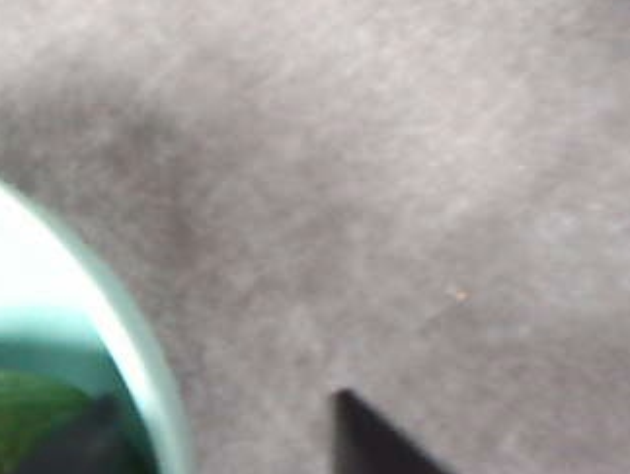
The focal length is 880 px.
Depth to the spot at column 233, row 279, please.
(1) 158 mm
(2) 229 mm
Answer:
(1)
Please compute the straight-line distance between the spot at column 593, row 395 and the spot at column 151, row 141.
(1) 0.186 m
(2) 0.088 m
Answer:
(2)
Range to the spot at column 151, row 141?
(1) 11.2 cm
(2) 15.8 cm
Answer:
(2)
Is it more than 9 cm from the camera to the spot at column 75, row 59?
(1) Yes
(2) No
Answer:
(1)
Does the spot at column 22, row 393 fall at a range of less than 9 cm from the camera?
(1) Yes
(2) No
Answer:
(2)
